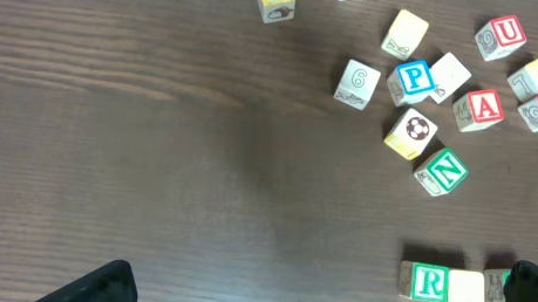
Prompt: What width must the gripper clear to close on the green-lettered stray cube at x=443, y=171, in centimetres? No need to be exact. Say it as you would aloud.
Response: Four centimetres.

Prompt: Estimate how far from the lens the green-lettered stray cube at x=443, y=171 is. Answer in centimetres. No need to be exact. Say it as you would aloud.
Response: Thirty-two centimetres.

